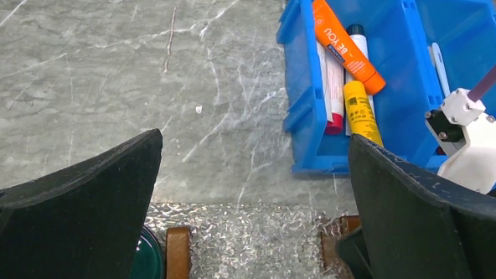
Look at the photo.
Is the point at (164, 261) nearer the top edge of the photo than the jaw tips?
No.
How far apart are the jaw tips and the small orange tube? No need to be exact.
It measures 33 cm.
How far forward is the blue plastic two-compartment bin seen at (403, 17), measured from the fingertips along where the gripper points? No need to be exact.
Approx. 27 cm.
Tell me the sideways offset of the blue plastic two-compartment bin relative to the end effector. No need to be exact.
Looks like 18 cm to the right.
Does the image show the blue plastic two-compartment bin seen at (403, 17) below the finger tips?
No.
